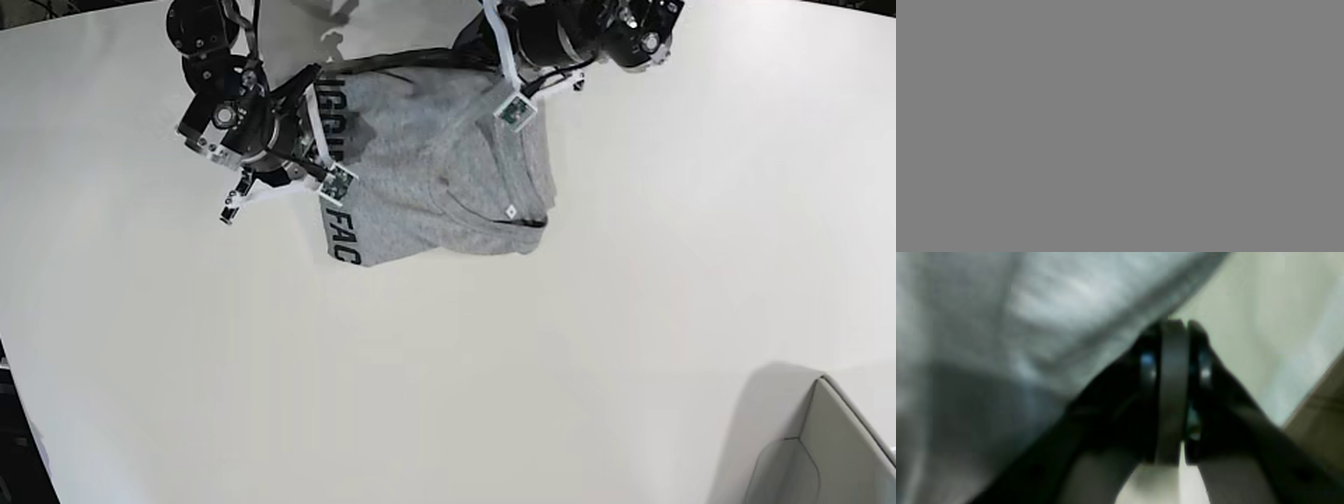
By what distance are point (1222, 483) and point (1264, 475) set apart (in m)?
0.02

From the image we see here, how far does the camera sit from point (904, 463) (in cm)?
10.7

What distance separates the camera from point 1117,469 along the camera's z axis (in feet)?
0.30

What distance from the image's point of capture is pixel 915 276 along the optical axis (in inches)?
3.81

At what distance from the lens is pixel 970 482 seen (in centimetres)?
11.3

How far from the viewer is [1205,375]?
0.289 ft

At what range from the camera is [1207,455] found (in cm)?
9.1

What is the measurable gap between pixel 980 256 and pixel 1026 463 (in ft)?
0.21

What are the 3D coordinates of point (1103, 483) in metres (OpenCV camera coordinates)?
(-0.004, 0.026, 0.084)

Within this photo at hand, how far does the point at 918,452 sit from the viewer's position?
0.353 ft

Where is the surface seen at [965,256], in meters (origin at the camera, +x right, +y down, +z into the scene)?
(-0.042, -0.034, 0.098)

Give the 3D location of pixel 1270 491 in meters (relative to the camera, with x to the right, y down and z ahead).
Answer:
(0.027, 0.021, 0.057)

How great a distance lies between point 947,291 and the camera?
99 mm

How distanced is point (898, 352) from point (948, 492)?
0.04m

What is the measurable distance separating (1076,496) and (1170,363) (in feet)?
0.14

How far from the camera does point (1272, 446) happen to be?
0.07m
